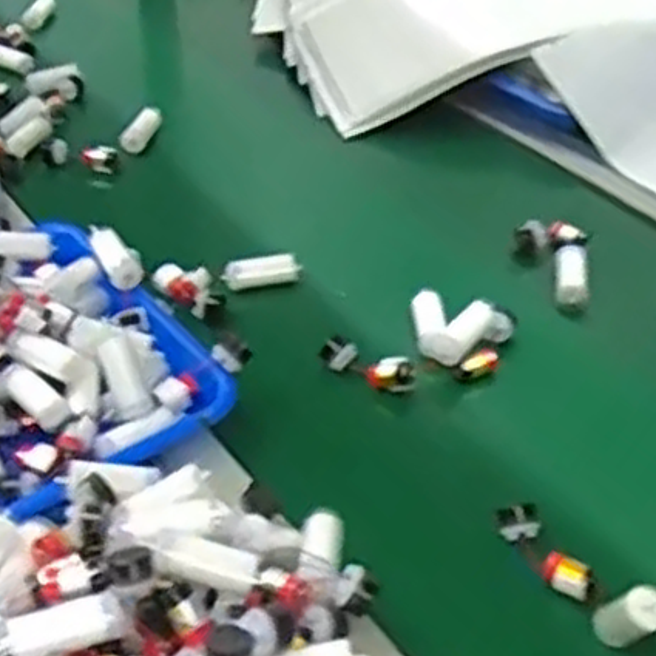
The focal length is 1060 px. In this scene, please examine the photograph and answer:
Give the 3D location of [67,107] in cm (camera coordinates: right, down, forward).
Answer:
(-25.1, -21.2, 100.3)

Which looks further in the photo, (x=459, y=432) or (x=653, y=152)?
(x=653, y=152)

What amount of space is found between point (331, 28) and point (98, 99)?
0.671m

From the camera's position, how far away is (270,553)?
0.535 metres

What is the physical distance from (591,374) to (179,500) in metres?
0.327

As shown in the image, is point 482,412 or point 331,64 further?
point 331,64

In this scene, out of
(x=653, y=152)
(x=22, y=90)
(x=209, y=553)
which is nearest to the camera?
(x=209, y=553)

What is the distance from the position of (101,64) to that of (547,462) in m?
1.163

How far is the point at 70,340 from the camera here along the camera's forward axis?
0.647m

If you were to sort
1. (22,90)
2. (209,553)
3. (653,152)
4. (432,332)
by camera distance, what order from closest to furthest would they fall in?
1. (209,553)
2. (432,332)
3. (653,152)
4. (22,90)

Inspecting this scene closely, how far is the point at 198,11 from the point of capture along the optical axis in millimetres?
1516

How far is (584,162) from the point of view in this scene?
947mm

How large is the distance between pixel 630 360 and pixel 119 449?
1.174 ft

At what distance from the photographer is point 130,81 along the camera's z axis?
1651 millimetres

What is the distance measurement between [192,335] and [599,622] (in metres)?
0.333

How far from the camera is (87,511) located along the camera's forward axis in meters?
0.524

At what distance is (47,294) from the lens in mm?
688

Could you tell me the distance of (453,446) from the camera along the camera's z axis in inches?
27.76

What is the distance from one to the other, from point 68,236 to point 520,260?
34.8 cm

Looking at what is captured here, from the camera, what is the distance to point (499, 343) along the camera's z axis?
73.4 centimetres

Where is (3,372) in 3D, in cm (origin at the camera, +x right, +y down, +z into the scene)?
(-20.1, 2.8, 65.2)

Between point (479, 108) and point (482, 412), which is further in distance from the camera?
point (479, 108)

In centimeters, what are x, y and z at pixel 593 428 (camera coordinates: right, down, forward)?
(17.3, 6.5, 71.2)
